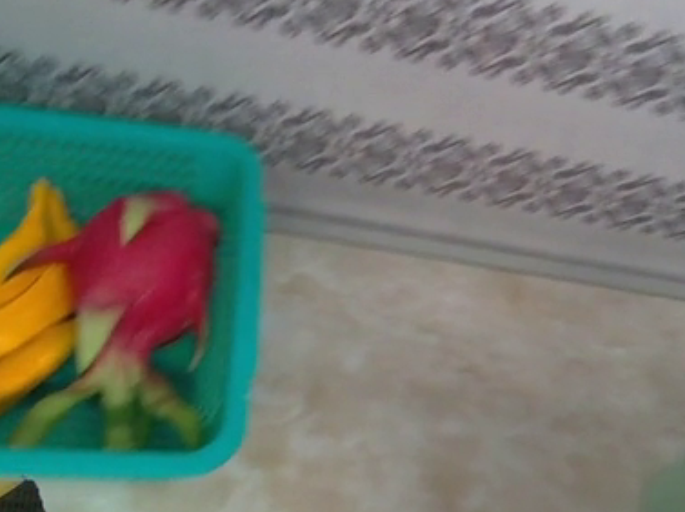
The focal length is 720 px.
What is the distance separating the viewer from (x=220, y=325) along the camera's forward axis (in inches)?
18.72

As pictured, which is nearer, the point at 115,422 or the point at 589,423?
the point at 115,422

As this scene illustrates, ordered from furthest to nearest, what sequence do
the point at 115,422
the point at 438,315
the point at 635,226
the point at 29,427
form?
the point at 635,226
the point at 438,315
the point at 115,422
the point at 29,427

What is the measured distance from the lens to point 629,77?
1.762 feet

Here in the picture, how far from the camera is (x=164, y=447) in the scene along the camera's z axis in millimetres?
484

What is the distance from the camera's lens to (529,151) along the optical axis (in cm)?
60.0

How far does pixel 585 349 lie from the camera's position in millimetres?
612

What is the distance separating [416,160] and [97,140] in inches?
10.08

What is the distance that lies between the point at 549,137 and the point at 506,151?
38 mm

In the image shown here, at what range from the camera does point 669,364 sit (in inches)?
24.34

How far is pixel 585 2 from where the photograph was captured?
0.494 metres

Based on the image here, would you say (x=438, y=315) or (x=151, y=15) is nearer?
(x=151, y=15)

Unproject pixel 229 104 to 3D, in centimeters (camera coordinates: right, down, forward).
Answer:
(-8.9, -12.2, 58.3)

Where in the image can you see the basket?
(233, 311)

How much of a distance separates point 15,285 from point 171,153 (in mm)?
141

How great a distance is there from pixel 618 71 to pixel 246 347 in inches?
13.67

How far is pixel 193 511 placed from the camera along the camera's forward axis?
471mm

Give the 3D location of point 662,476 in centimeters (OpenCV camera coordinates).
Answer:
(24.0, 16.5, 51.6)
